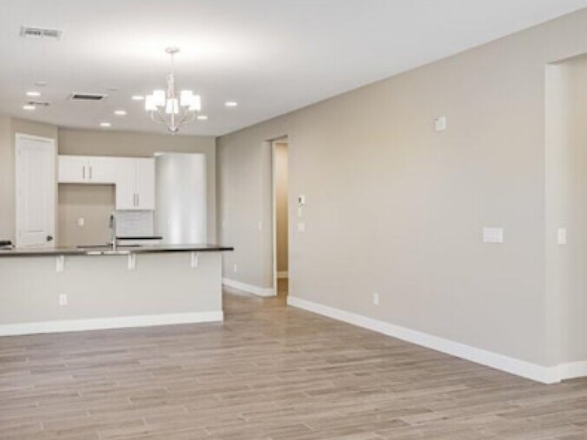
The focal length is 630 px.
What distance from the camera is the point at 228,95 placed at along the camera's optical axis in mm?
7585

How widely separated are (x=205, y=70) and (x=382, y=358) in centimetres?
327

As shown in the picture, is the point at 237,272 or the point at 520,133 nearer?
the point at 520,133

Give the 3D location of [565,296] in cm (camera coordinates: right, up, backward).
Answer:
(213, -60, -514)

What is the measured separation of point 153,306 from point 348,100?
10.9 ft

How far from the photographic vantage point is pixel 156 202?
10834 millimetres

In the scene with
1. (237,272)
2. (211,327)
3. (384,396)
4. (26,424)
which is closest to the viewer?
(26,424)

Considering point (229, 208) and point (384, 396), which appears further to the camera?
point (229, 208)

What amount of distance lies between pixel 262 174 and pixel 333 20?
5.17 metres

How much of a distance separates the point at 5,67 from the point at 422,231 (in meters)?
4.41

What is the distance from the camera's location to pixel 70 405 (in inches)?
166

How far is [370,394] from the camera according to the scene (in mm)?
4602

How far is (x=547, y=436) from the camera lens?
3841 mm

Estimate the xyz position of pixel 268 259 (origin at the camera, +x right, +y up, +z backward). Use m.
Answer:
(-0.40, -0.61, -9.73)

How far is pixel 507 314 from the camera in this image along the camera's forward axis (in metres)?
5.34

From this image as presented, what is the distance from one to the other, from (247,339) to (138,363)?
1.40m

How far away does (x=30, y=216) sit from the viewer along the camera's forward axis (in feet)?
30.2

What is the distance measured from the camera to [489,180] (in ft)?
18.0

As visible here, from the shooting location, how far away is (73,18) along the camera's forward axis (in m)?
4.49

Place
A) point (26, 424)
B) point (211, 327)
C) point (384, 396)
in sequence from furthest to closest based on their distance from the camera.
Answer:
1. point (211, 327)
2. point (384, 396)
3. point (26, 424)

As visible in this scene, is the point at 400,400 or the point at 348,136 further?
the point at 348,136

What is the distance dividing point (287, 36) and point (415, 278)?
2774mm

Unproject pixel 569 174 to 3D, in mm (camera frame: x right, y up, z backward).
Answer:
(2188, 364, -5158)
